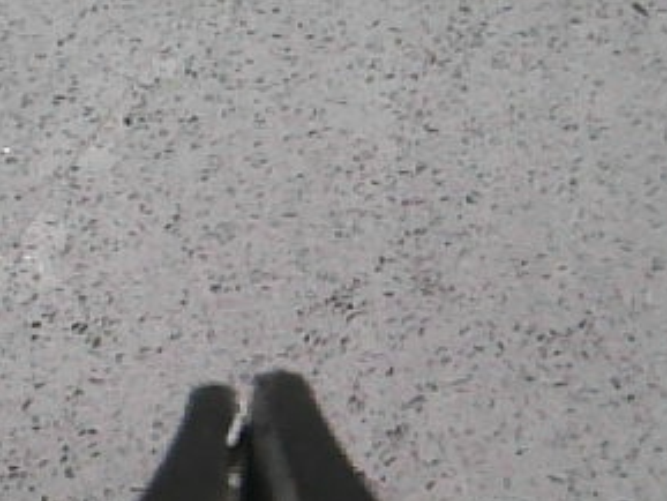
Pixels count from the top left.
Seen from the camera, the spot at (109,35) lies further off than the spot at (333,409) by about 0.07 m.
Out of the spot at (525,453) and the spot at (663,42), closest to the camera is the spot at (525,453).
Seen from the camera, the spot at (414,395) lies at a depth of 0.27 m.
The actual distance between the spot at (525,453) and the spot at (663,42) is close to 0.14 m.
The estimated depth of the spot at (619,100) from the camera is 0.32 m.
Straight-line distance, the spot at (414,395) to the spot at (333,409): 0.02 m.
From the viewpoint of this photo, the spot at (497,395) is 0.27 m away.
